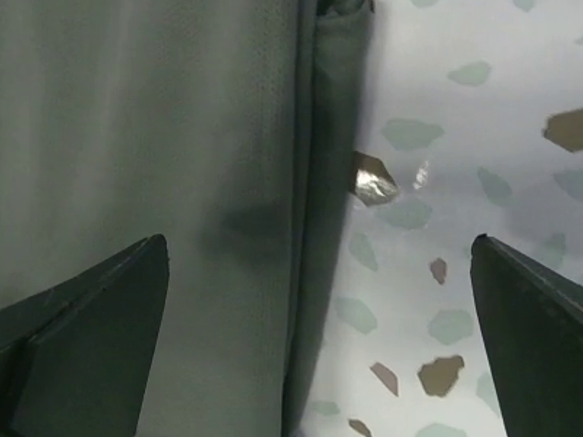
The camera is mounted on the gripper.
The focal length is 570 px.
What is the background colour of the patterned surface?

White or pale grey

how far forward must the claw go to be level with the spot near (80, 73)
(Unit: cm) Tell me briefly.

6.7 cm more.

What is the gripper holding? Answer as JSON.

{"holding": null}

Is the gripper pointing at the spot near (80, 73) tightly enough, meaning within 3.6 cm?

no

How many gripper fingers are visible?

Two gripper fingers are visible.

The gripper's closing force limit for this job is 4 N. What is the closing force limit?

4 N

